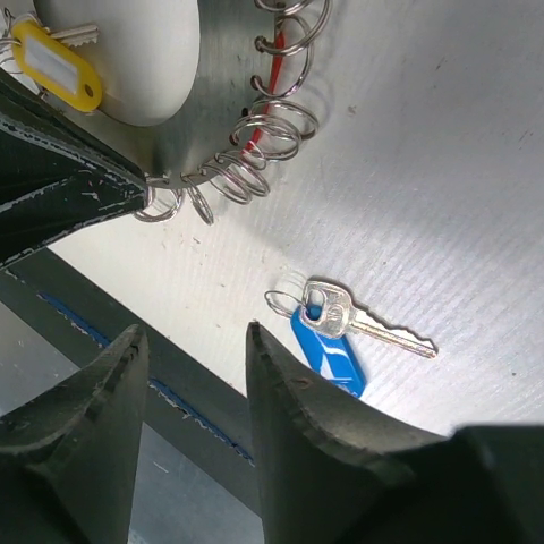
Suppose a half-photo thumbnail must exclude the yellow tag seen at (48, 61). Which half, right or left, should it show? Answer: right
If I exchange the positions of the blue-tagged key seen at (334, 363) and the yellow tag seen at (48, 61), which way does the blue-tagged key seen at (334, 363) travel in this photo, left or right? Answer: left
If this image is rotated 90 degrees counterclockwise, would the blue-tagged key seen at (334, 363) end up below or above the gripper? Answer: above
